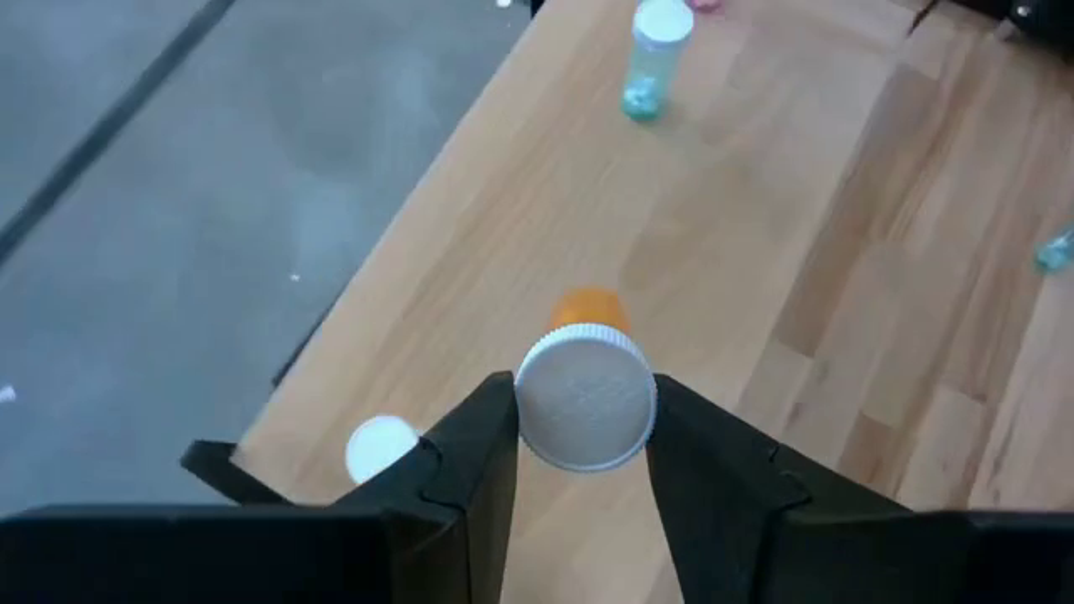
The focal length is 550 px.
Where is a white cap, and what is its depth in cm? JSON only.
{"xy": [583, 380], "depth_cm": 9.8}
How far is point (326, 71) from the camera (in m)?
1.502
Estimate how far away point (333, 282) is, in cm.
134.1
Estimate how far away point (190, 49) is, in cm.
152.9
